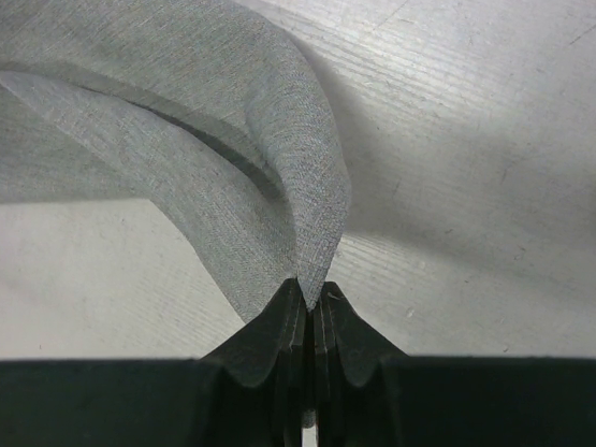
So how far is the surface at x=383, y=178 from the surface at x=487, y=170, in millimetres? 51
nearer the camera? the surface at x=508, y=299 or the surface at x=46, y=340 surface at x=508, y=299
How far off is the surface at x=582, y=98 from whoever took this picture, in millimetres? 185
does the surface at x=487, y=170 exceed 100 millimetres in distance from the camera Yes
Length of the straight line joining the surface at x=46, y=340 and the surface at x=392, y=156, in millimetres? 313
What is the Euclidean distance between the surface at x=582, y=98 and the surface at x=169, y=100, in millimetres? 216
